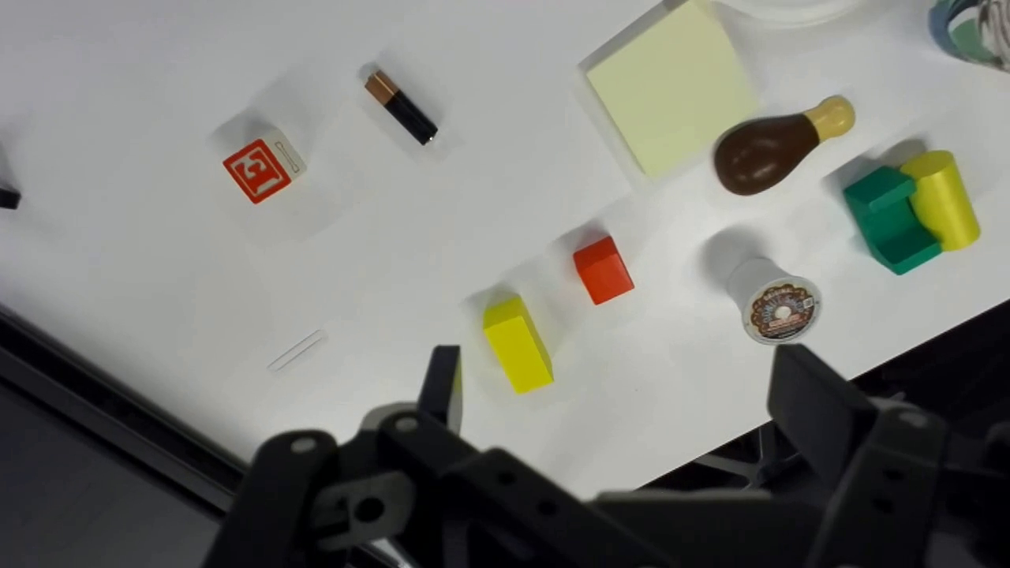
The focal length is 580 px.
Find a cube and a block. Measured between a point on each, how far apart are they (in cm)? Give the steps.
Cube: at (604, 270), depth ≈ 36.9 cm
Block: at (520, 348), depth ≈ 39.8 cm
Offset across the image ≈ 7.4 cm
Depth offset = 39.8 - 36.9 = 2.9 cm
Distance = √(offset across the image² + depth offset²) = √(7.4² + 2.9²) = 7.9 cm
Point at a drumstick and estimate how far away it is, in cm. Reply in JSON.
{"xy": [768, 154], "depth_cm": 35.1}
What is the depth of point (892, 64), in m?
0.34
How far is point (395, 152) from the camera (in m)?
0.36
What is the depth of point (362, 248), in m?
0.39
